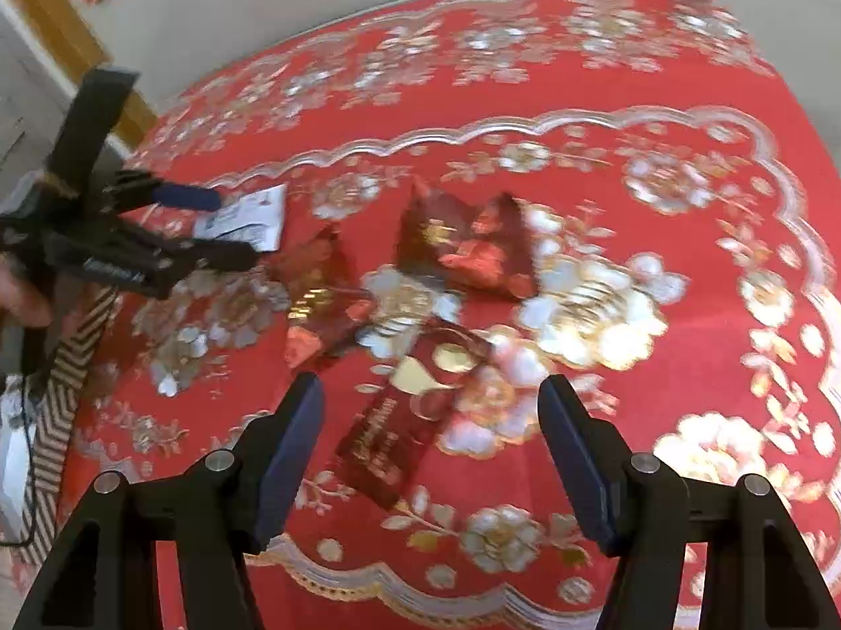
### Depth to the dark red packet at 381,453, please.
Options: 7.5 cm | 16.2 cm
16.2 cm

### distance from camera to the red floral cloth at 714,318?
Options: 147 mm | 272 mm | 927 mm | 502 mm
147 mm

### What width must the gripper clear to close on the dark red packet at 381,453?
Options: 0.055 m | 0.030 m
0.030 m

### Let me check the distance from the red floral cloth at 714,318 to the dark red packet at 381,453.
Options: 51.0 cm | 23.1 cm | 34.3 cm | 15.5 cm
15.5 cm

